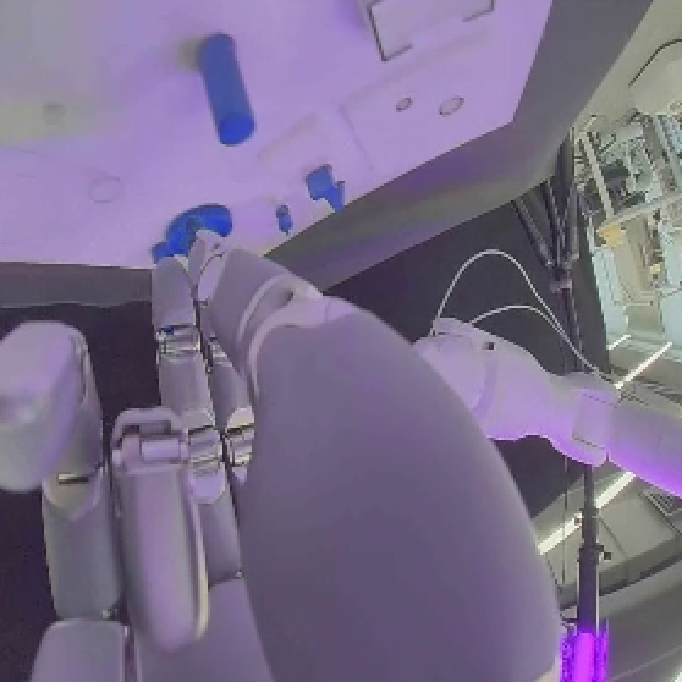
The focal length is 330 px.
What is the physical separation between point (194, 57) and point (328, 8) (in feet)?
0.220

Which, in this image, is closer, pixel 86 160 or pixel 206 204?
pixel 86 160

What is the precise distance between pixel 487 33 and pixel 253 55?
152 millimetres

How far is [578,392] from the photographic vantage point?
1.311 feet

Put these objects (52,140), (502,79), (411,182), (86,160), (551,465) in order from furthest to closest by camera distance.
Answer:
(551,465)
(411,182)
(502,79)
(86,160)
(52,140)

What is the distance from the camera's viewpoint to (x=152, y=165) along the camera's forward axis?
0.583 ft

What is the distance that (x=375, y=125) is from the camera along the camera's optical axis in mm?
240

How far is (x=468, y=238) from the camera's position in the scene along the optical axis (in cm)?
74.2

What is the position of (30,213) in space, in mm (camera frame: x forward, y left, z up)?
(145, 193, 70)

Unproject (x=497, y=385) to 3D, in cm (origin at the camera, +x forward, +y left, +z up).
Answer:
(34.2, -17.2, -3.6)

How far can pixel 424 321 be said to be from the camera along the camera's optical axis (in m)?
0.781

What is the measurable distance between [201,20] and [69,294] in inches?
10.66

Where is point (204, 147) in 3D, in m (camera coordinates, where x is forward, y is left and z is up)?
(0.189, 0.086, 0.102)

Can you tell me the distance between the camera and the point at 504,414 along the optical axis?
34.8cm

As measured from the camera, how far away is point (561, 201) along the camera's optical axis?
66.3 centimetres

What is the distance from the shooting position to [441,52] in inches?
7.19

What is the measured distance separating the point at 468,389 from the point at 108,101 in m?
0.348

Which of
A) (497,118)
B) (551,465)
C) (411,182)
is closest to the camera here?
(497,118)

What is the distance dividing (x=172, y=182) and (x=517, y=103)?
318 millimetres

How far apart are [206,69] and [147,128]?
0.059m

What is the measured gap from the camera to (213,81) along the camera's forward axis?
4.55 inches

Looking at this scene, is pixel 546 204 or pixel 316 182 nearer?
pixel 316 182
